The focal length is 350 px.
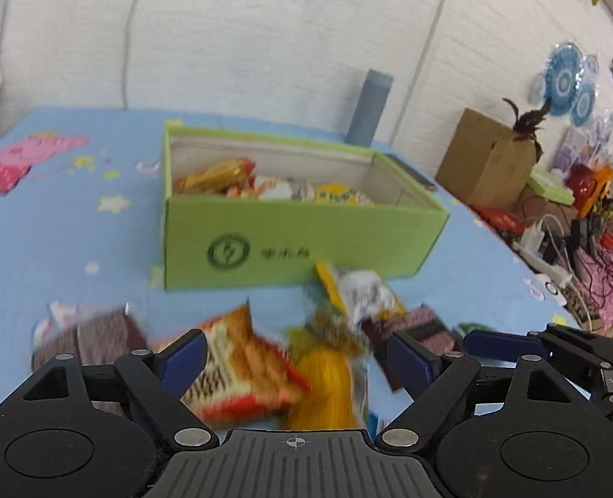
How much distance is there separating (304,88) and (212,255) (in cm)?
59.5

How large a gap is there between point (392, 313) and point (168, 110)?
2.026 ft

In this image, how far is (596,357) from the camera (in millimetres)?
147

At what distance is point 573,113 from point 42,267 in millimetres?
1693

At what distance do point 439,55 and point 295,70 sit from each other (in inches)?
15.62

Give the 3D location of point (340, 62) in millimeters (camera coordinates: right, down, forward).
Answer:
(79, -427, 725)

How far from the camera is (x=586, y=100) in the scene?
1060mm

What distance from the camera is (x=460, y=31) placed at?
2.446ft

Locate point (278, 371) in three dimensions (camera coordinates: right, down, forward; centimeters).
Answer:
(-1.6, 7.1, 19.6)

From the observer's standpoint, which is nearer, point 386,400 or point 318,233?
point 386,400

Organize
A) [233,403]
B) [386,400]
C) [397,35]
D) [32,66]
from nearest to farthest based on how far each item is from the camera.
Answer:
1. [233,403]
2. [386,400]
3. [32,66]
4. [397,35]

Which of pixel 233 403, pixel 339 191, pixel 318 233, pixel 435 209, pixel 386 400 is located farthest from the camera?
pixel 339 191

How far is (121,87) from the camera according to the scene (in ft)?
1.946

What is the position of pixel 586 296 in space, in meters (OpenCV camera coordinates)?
(0.770, 0.126, 0.737)

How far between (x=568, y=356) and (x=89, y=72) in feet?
2.698

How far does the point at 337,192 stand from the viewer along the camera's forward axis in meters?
0.436

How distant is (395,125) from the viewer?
0.880 metres

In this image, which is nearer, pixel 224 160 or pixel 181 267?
pixel 181 267

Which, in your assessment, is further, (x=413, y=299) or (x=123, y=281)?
(x=413, y=299)

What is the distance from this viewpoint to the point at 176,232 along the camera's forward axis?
25.2 cm

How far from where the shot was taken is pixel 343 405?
18.3 centimetres

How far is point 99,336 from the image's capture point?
17.8 centimetres

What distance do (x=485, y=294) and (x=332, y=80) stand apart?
1.899 ft
